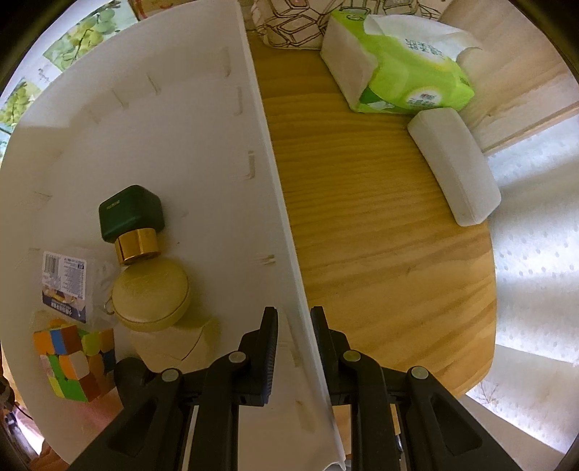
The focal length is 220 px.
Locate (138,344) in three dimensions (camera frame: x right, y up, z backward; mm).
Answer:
(-102, -59, -115)

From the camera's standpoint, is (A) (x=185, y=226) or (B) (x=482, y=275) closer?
(A) (x=185, y=226)

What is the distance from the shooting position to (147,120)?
134 millimetres

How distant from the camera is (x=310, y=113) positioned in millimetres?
188

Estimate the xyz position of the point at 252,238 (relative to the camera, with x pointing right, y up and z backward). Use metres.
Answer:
(-0.024, 0.010, -0.136)

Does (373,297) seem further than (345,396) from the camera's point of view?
Yes

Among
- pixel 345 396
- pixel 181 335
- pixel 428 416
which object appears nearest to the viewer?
pixel 428 416

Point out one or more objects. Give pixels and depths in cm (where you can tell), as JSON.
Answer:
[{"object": "colour cube", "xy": [72, 358]}, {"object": "white case", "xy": [456, 167]}, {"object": "round yellow case", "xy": [150, 294]}, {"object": "green tissue pack", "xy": [398, 61]}, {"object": "labelled clear pack", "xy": [65, 286]}, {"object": "gold collar", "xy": [137, 245], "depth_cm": 10.4}]

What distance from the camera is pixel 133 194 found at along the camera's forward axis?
0.103 m

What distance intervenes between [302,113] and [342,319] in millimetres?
194

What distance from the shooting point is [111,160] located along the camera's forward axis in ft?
0.423

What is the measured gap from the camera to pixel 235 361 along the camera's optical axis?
7.1cm

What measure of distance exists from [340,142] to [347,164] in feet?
0.077

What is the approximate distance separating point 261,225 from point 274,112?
0.128 metres

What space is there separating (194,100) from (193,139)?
0.139ft

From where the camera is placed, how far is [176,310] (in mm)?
111

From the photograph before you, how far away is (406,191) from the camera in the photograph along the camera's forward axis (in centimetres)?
19.4

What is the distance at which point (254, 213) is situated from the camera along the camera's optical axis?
136 mm
